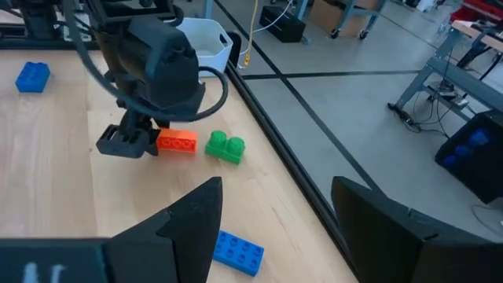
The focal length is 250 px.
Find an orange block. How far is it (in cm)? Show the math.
Pixel: (175, 140)
Opposite edges: (175, 150), (178, 129)
Apparent size = sqrt((178 - 175)^2 + (150 - 129)^2) = 21 px
True size ≈ 3.4 cm
Depth = focal length * true size / apparent size = 250 * 3.4 / 21 = 40.5 cm
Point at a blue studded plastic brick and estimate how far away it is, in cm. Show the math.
Pixel: (238, 254)
Opposite edges: (232, 266), (243, 240)
Apparent size = sqrt((243 - 232)^2 + (266 - 240)^2) = 28 px
True size ≈ 3.4 cm
Depth = focal length * true size / apparent size = 250 * 3.4 / 28 = 30.4 cm
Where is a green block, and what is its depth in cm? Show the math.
Pixel: (225, 148)
Opposite edges: (209, 140), (243, 152)
Apparent size = sqrt((243 - 209)^2 + (152 - 140)^2) = 36 px
True size ≈ 6.0 cm
Depth = focal length * true size / apparent size = 250 * 6.0 / 36 = 41.7 cm
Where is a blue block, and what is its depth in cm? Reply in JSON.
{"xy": [34, 75], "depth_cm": 43.8}
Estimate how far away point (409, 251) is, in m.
0.061
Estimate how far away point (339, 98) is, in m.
2.340
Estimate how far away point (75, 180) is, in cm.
34.7
